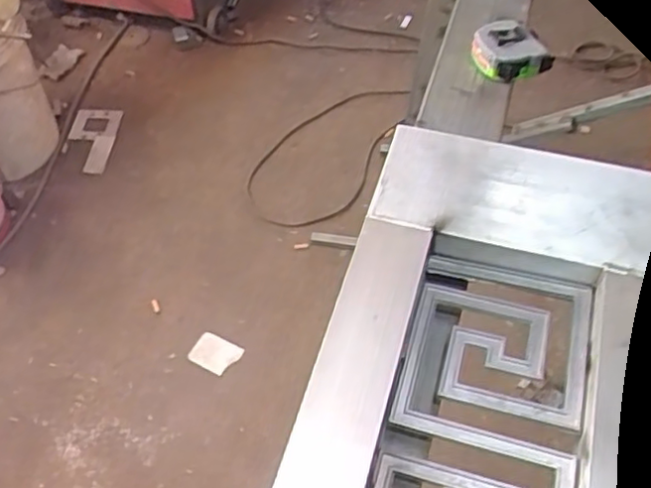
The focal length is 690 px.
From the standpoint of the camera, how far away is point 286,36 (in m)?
2.393

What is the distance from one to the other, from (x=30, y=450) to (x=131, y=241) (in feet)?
1.746

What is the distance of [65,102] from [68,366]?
0.939 m

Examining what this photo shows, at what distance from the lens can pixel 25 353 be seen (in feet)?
4.853

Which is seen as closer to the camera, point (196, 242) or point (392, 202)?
point (392, 202)

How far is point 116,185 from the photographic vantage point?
1.788 m

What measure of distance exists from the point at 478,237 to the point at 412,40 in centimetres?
179.1

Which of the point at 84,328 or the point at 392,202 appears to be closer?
the point at 392,202

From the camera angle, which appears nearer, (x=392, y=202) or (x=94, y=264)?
(x=392, y=202)

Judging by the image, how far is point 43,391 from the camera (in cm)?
143.8

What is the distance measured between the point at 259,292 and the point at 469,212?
1.114 m

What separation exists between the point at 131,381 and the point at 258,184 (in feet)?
2.063

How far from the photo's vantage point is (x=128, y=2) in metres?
2.224

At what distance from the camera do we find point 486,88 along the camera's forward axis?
0.691m

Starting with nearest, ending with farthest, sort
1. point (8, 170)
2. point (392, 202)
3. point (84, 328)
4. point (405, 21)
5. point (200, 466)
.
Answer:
point (392, 202), point (200, 466), point (84, 328), point (8, 170), point (405, 21)

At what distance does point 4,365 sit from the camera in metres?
1.476

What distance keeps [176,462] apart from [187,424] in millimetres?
93

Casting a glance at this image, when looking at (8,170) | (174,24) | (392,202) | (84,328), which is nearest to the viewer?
(392,202)

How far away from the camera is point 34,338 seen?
1494 millimetres

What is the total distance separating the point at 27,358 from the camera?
4.834 ft

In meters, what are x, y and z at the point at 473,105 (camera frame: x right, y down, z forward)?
(0.149, -0.139, 0.691)

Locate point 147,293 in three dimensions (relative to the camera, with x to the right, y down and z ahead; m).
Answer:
(-0.407, 0.112, 1.570)

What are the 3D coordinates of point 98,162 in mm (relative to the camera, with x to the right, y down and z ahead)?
(-607, -219, 1840)
